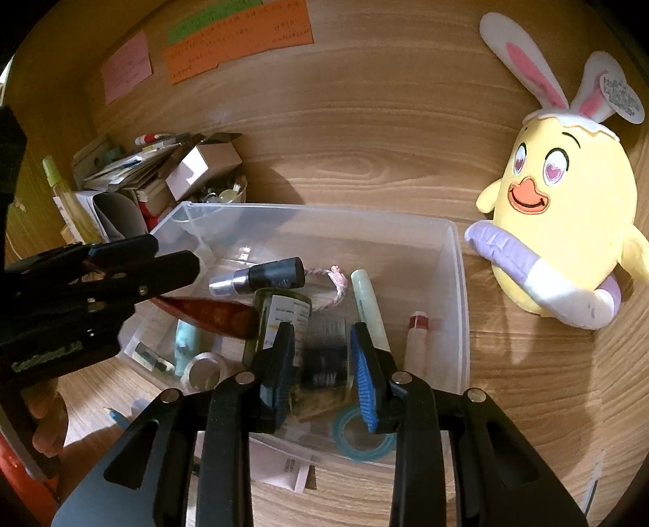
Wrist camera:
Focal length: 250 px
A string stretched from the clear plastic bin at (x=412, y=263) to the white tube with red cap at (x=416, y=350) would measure 7.2cm.
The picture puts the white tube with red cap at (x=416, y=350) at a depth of 15.9cm.
